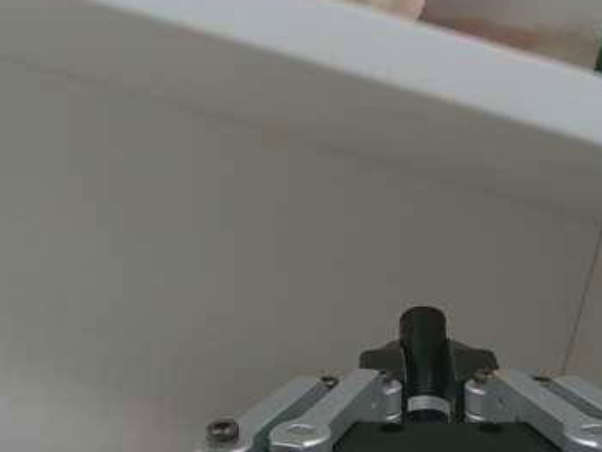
Work out how far the surface at column 120, row 35 is from the camera's viewpoint. Report lengths in mm. Reply in plain English.
Answer: The surface at column 120, row 35 lies at roughly 223mm from the camera.
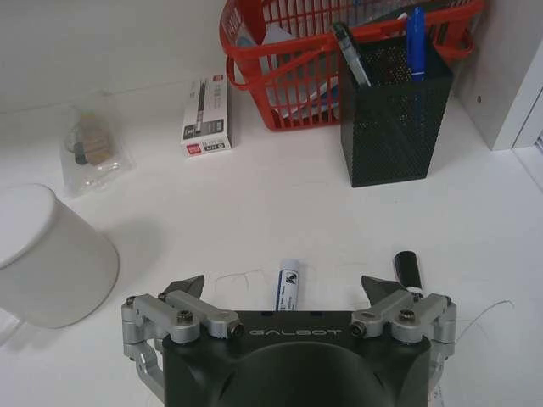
Work out how far the red basket near column 280, row 77 is from the camera's viewpoint. Report lengths in mm. Reply in plain English.
Answer: The red basket near column 280, row 77 lies at roughly 329mm from the camera.
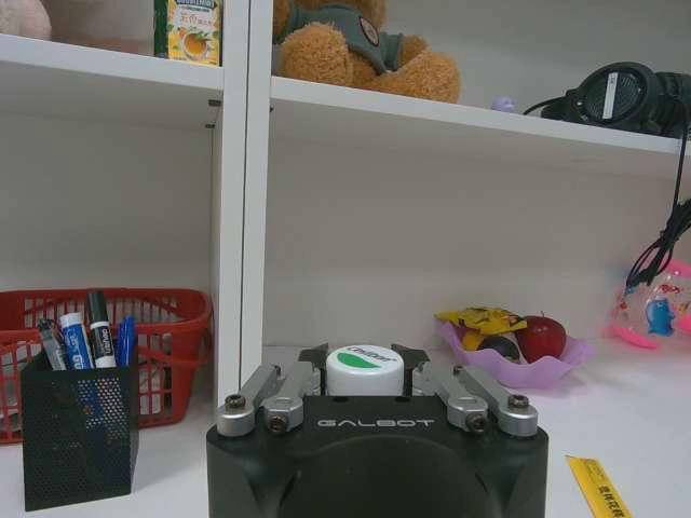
Work out how far the surface at column 518, row 122 is from the camera's viewpoint. Report lengths in mm. Reply in plain English.
Answer: The surface at column 518, row 122 lies at roughly 436mm from the camera.
